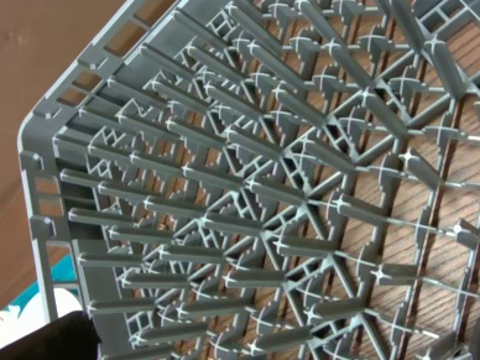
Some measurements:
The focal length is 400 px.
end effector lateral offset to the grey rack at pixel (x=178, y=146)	12.4cm left.
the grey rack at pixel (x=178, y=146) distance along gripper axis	37.0cm.
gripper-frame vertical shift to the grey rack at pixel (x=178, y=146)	7.9cm down.
